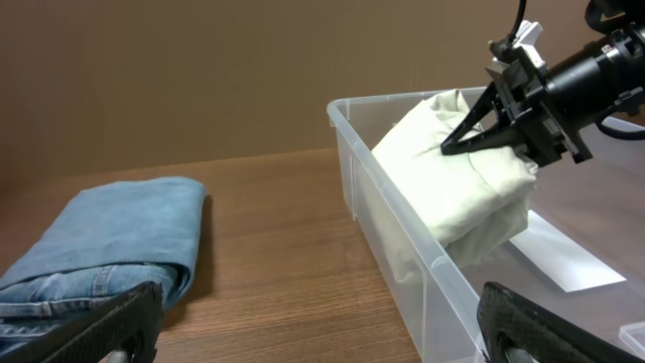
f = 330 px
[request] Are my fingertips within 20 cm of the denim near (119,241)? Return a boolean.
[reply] false
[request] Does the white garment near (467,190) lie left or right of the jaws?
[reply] right
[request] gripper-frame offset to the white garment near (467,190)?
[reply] 11.6 cm right, 5.0 cm down, 16.5 cm forward
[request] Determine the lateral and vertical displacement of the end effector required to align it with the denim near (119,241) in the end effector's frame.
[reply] 21.0 cm left, 12.8 cm down
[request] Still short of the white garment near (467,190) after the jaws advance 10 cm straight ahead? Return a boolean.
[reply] true
